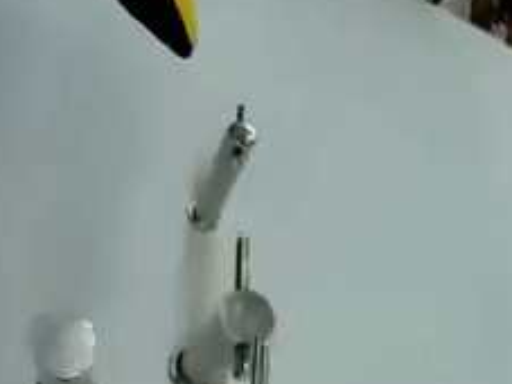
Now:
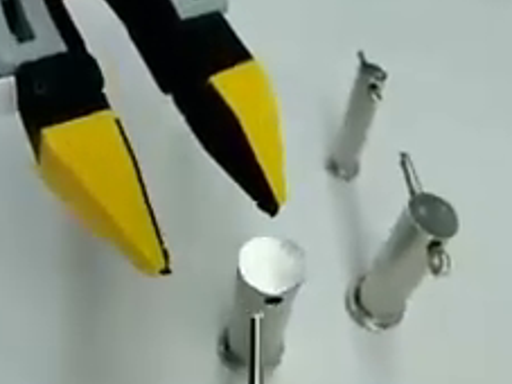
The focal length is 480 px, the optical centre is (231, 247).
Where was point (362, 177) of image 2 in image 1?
[216, 234]
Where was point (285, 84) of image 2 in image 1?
[176, 113]
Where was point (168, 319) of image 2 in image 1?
out of view
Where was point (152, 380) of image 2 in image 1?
out of view
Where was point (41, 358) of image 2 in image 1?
out of view
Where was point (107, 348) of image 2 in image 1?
out of view
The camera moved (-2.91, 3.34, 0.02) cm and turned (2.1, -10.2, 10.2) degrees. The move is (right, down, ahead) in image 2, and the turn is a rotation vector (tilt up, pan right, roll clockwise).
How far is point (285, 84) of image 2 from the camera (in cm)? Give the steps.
In image 1: (176, 113)
Lens distortion: too large to triangulate
Depth by eye ≈ 28.3 cm
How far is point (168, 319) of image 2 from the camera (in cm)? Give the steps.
In image 1: out of view, so can't triangulate
Depth by eye ≈ 19.1 cm
